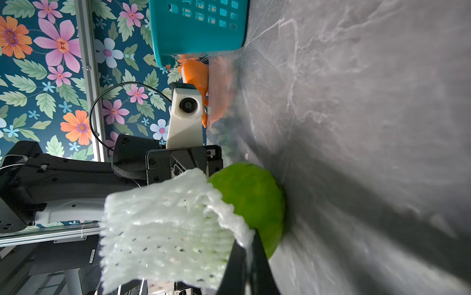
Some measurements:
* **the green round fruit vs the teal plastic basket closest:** The green round fruit.
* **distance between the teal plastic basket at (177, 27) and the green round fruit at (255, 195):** 7.3 inches.
